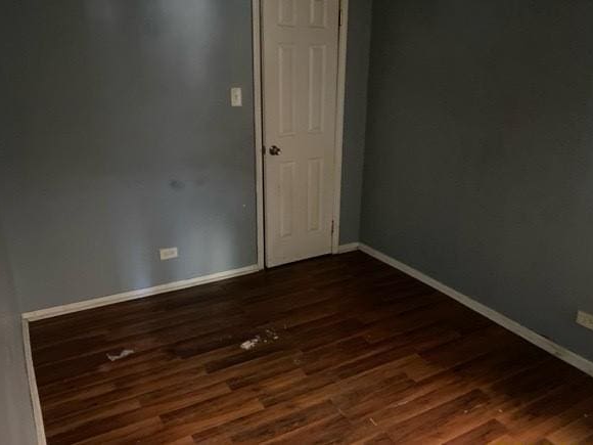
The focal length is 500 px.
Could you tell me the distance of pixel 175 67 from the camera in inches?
123

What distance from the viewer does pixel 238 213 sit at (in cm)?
364

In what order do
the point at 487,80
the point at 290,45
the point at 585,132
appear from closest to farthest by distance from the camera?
the point at 585,132
the point at 487,80
the point at 290,45

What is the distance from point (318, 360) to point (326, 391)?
0.86ft

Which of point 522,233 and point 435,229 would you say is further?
point 435,229

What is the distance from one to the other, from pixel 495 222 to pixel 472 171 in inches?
13.9

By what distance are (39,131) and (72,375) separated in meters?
1.38

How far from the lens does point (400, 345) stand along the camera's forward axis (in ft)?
9.45

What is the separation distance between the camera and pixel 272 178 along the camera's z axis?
3691mm

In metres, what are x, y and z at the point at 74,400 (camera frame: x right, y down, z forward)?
(-1.07, 0.86, 2.43)

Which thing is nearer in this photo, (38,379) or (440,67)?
(38,379)

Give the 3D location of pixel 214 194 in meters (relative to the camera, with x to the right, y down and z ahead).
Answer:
(-0.58, -0.19, 3.50)

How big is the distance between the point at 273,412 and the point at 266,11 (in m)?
2.47

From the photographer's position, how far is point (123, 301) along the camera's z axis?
11.1 ft

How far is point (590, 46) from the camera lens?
2.38 meters

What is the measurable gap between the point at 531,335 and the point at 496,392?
604 mm

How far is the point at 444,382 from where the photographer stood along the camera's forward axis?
255cm

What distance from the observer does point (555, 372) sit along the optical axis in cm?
261

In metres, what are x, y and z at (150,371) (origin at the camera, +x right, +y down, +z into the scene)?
(-0.77, 0.79, 2.65)

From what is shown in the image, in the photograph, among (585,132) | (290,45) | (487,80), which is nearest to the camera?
(585,132)

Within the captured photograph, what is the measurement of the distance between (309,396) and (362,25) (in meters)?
2.68

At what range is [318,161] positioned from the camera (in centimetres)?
386

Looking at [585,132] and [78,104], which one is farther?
[78,104]
